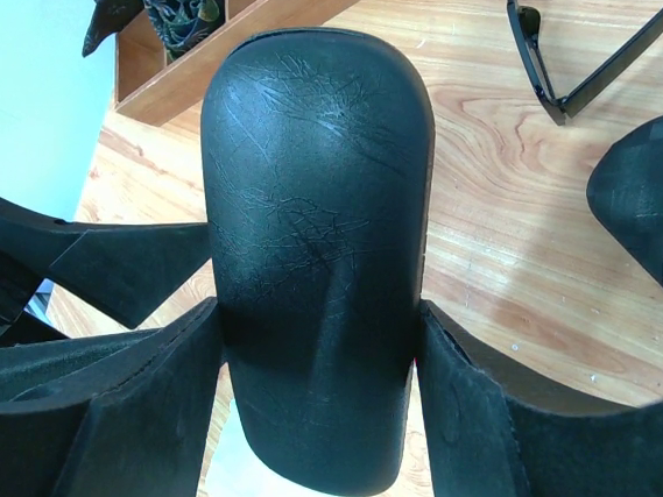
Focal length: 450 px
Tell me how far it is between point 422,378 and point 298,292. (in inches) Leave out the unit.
1.8
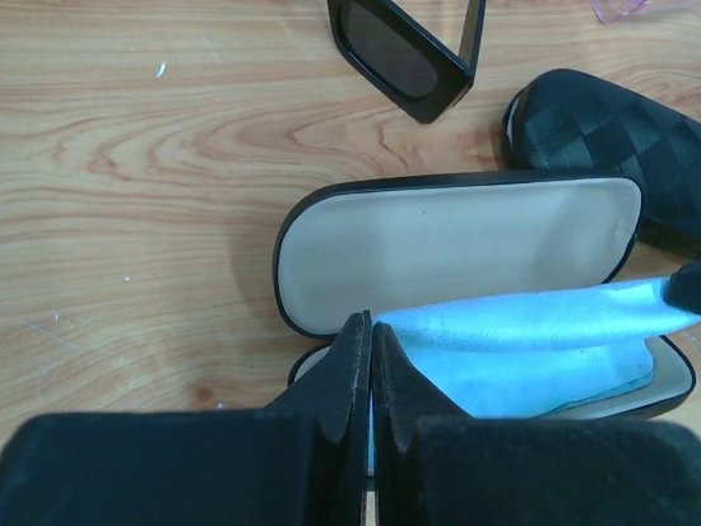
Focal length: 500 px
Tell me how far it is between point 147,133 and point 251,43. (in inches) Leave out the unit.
2.4
